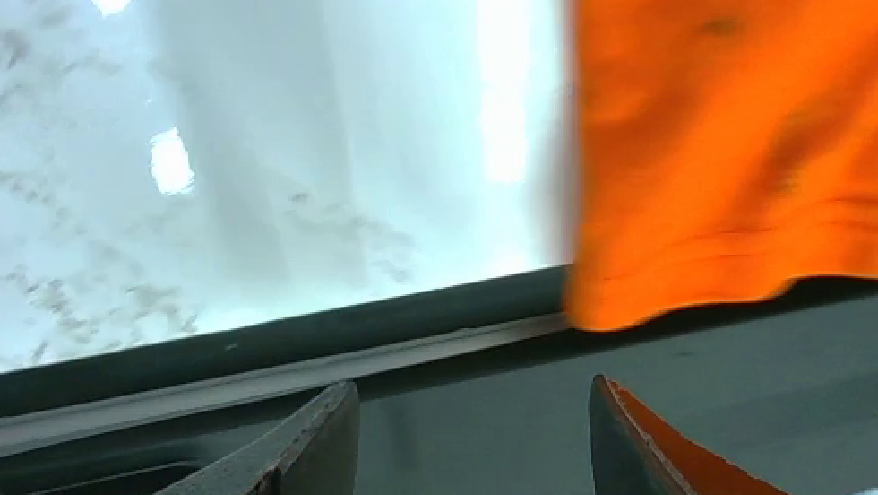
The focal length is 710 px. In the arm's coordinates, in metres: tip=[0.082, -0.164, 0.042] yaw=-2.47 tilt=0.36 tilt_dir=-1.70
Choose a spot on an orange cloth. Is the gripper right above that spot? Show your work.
Orange cloth: pixel (809, 54)
Spot straight below the gripper: (431, 298)
Error right in the image ≈ 0.086 m
Error up in the image ≈ 0.057 m
Image right, in the arm's axes = (cos(yaw), sin(yaw)) = (cos(-2.47), sin(-2.47)) = (-0.783, -0.622)
Image up, in the arm's axes = (-sin(yaw), cos(yaw)) = (0.622, -0.783)
Move = error right × image right + error up × image up = 0.086 × (-0.783, -0.622) + 0.057 × (0.622, -0.783) = (-0.032, -0.098) m
Target = tip + move = (0.082, -0.164) + (-0.032, -0.098) = (0.050, -0.262) m
Distance to move = √((-0.032)² + (-0.098)²) = 0.103 m
Lined up (within 0.02 m)? 0.103 ≥ 0.02, so no
